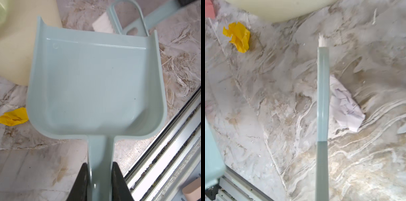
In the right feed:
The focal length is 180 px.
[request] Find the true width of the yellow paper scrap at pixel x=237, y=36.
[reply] 4.0 centimeters
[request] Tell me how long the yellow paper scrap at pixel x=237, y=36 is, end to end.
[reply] 5.7 centimeters
